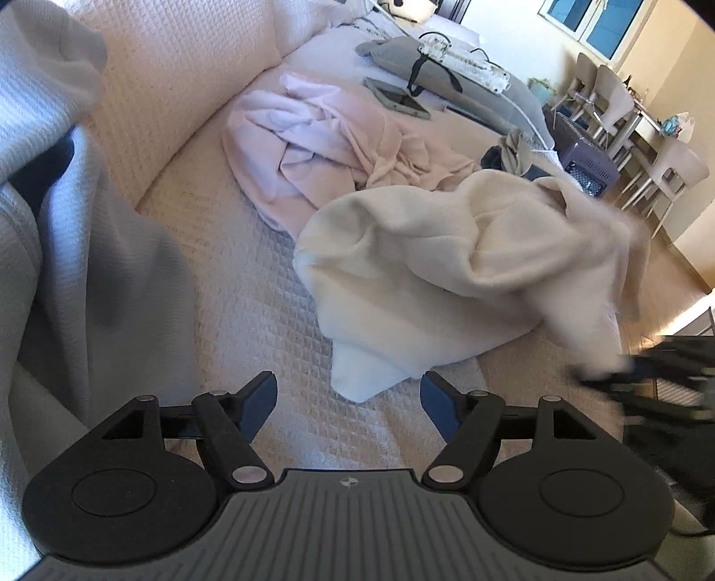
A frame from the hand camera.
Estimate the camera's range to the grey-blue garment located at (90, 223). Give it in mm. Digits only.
104
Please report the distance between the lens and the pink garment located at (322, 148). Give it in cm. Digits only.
28.2
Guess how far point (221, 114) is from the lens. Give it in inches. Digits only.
12.2
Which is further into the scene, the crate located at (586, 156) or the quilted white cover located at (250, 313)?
crate
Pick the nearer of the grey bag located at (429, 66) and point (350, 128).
point (350, 128)
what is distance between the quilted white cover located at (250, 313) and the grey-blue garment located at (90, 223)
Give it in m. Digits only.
0.143
